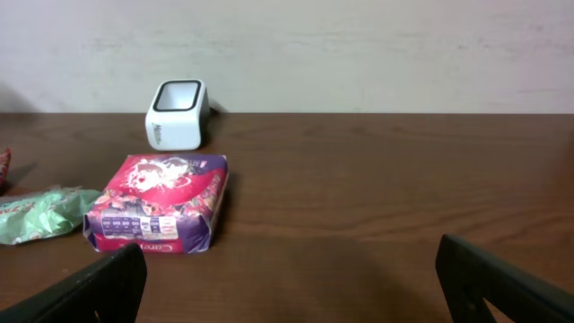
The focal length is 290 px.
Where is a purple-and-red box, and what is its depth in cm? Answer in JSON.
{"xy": [154, 210], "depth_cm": 28.0}
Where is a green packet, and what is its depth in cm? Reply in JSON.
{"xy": [40, 215], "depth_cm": 30.5}
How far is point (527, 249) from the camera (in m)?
0.29
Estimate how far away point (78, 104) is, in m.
0.63
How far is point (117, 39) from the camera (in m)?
0.55
